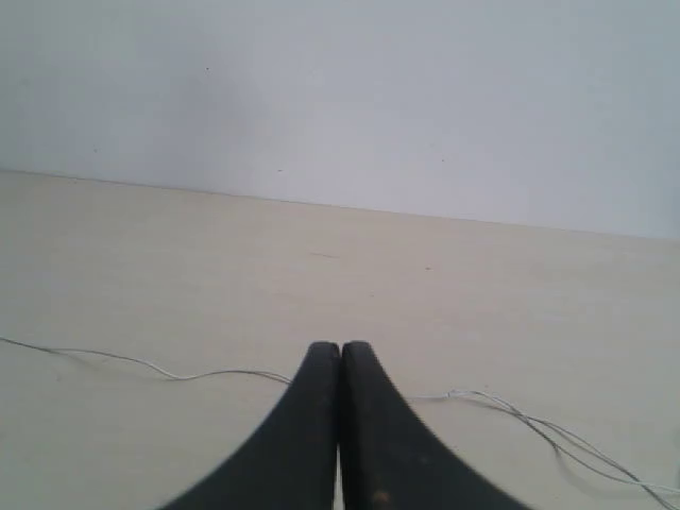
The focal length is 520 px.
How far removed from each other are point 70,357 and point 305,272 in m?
0.229

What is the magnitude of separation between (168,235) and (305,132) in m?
0.209

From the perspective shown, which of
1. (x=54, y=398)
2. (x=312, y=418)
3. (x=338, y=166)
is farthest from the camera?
(x=338, y=166)

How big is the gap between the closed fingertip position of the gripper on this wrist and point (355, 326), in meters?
0.358

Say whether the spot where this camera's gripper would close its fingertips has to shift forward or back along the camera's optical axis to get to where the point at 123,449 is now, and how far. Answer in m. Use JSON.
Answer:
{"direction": "forward", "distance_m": 0.217}

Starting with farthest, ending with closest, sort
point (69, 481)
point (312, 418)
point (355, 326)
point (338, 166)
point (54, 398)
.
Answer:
point (338, 166) → point (355, 326) → point (54, 398) → point (69, 481) → point (312, 418)

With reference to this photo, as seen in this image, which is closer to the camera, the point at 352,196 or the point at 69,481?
the point at 69,481

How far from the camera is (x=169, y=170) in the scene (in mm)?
698

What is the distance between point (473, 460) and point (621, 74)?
1.513 feet

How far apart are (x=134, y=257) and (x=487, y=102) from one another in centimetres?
43.0

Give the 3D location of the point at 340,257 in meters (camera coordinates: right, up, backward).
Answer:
(0.002, -0.026, -0.580)

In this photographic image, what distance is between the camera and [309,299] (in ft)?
1.657

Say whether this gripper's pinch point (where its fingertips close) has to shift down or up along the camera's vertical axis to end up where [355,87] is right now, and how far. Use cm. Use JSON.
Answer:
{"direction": "up", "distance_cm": 20.6}

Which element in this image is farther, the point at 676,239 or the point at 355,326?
the point at 676,239

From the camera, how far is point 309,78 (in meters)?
0.624

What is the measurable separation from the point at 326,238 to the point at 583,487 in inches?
14.17

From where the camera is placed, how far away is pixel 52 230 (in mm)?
569

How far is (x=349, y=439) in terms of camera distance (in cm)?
9.4

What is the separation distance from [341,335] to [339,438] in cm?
36.3

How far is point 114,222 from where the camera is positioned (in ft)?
1.959

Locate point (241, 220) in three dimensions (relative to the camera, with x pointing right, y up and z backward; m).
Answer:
(-0.117, 0.017, -0.636)

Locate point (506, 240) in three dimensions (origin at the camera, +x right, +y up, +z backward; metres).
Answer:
(0.210, -0.008, -0.657)

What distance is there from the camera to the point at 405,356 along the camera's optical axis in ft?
1.455

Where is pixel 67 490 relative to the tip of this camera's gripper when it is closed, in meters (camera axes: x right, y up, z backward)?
(-0.158, -0.118, -0.189)

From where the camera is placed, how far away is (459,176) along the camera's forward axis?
66.6 centimetres

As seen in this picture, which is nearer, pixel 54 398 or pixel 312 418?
pixel 312 418

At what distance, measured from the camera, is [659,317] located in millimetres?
537
